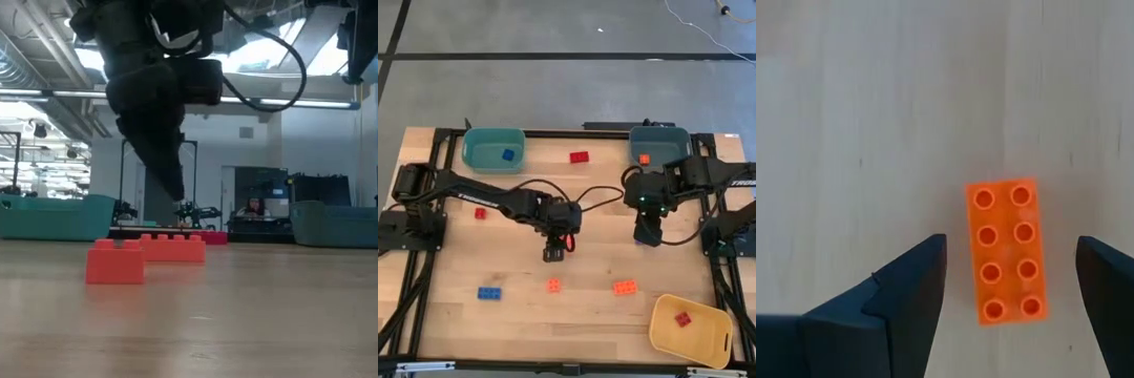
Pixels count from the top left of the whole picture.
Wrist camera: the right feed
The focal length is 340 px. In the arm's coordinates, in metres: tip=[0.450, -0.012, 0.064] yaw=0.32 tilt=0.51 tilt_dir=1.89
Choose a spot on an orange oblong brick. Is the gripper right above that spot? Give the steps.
Orange oblong brick: at (1007, 249)
Spot straight below the gripper: (1004, 250)
Gap right in the image ~ 0.001 m
Gap up in the image ~ 0.001 m
Image right, in the arm's axes = (cos(yaw), sin(yaw)) = (cos(0.32), sin(0.32)) = (0.949, 0.315)
Image up, in the arm's axes = (-sin(yaw), cos(yaw)) = (-0.315, 0.949)
Move = gap right * image right + gap up * image up = 0.001 * (0.949, 0.315) + 0.001 * (-0.315, 0.949) = (0.001, 0.001) m
New position = tip + move = (0.450, -0.012) + (0.001, 0.001) = (0.451, -0.011) m
Distance to move = sqrt(0.001**2 + 0.001**2) = 0.001 m
Lined up (within 0.02 m)? 0.001 < 0.02, so yes
